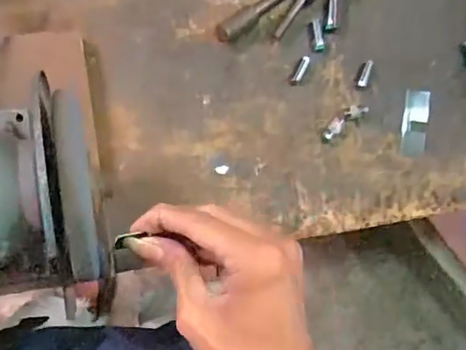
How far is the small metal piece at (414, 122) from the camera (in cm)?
53.6
